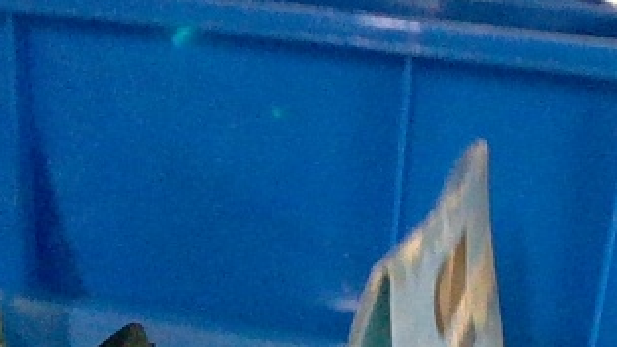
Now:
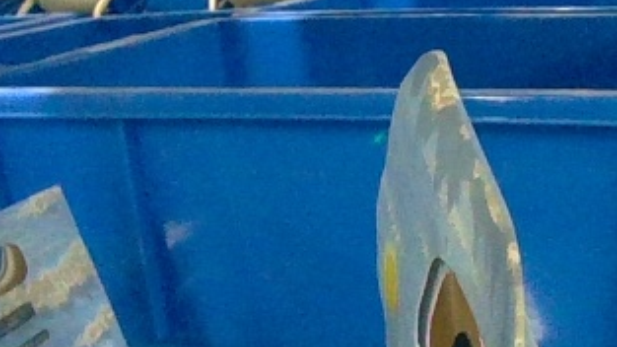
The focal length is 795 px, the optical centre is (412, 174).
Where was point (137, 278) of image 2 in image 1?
[4, 208]
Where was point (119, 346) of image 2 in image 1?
out of view
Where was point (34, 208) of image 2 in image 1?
out of view
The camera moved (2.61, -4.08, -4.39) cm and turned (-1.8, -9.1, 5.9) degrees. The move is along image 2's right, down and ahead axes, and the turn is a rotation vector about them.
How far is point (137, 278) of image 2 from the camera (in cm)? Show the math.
In image 1: (4, 208)
Lens distortion: small
Without the rotation = (4, 208) rotated by (1.8, 9.1, -5.9) degrees = (157, 214)
Parallax in y = 214 - 278 = -64 px
Pixels from centre = 214 - 174 = 40 px
Depth = (focal length × move down - pixels from centre × move ahead) / parallax = (795 × (-4.08) - 40 × (-4.39)) / (-64) = (-3243.6 - (-175.6)) / (-64) = -3068 / (-64) = 47.9 cm
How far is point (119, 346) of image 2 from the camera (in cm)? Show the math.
In image 1: out of view, so can't triangulate
Depth by eye ≈ 41.6 cm
